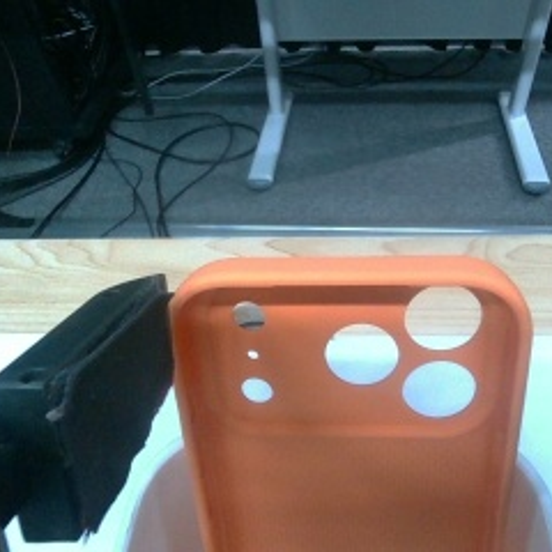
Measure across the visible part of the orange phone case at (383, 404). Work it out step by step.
Actual span ≈ 6.6 cm
Endpoints: (180, 404), (520, 404)
Apparent span = 520 - 180 = 340 px
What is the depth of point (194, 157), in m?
1.503
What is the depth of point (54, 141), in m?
1.412
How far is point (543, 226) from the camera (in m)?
1.277
